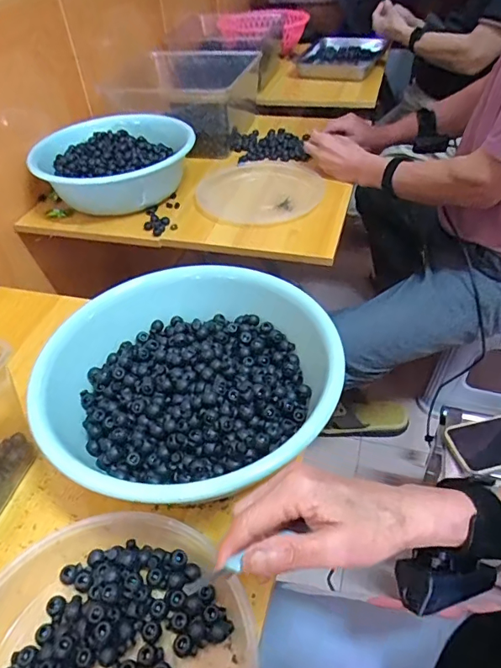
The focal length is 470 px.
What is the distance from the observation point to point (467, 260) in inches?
33.59

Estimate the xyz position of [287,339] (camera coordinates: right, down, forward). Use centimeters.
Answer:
(4.4, 0.6, 55.5)

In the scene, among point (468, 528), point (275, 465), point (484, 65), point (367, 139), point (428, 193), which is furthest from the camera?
point (484, 65)

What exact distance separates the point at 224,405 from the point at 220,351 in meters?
0.09

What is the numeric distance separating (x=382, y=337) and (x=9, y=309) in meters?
0.60

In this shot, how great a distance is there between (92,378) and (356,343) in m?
0.44

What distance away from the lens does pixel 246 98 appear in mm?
1136

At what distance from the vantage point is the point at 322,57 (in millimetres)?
1395

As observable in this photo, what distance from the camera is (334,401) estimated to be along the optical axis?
1.331 feet

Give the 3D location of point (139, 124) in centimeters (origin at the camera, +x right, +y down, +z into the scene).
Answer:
(-21.7, -41.3, 93.3)

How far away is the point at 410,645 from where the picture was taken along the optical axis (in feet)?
1.34

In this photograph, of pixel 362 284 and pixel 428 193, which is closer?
pixel 428 193

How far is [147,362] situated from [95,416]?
8.5 cm

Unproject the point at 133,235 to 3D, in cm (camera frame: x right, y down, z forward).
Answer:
(-20.4, -17.2, 82.5)

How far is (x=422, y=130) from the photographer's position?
0.98 meters

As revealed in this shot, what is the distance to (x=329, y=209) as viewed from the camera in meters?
0.86

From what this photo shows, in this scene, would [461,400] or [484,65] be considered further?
[484,65]

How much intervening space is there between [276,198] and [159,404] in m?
0.52

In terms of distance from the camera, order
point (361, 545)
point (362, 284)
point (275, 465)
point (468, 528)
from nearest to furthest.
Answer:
point (361, 545) → point (468, 528) → point (275, 465) → point (362, 284)

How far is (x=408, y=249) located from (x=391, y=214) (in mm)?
141

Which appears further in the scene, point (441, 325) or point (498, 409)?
point (498, 409)

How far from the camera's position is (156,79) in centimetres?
113.0

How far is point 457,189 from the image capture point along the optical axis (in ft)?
2.46
